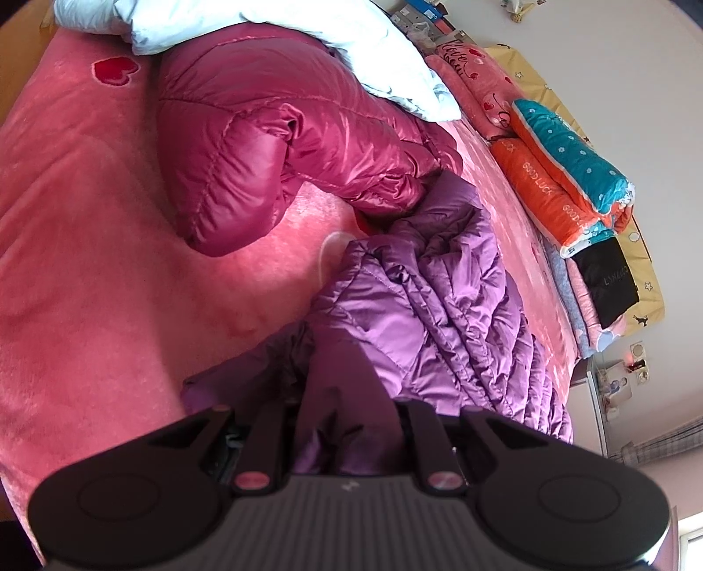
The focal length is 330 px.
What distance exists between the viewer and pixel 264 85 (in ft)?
0.365

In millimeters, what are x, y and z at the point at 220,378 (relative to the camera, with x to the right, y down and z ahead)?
(-61, 33, 148)

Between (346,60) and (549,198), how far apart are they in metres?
1.179

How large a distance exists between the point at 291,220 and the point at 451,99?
10.54 inches

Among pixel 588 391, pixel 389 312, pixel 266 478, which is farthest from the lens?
pixel 588 391

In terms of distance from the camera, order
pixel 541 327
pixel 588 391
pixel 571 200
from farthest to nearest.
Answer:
pixel 588 391, pixel 571 200, pixel 541 327

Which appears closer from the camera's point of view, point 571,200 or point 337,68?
point 337,68

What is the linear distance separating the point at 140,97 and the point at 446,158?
332mm

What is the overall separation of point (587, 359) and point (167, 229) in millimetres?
1765

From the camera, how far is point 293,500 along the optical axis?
0.180 feet

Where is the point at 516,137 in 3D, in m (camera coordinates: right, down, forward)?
(0.758, -0.773, 1.182)

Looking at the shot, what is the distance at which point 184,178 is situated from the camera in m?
0.118

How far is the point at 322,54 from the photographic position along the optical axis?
160mm

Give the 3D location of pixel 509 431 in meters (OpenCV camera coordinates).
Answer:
(0.045, 0.034, 0.079)

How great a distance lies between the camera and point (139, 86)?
0.168m

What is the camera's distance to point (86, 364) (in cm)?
11.4

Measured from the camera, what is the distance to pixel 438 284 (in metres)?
0.269

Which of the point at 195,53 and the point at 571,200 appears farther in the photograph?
the point at 571,200

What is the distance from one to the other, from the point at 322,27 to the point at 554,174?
1.236m

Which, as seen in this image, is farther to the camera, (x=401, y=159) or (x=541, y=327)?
(x=541, y=327)

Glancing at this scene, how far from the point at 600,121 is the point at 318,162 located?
198.4 centimetres

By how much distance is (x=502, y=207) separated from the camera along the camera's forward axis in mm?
883

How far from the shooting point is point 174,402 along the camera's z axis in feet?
0.456
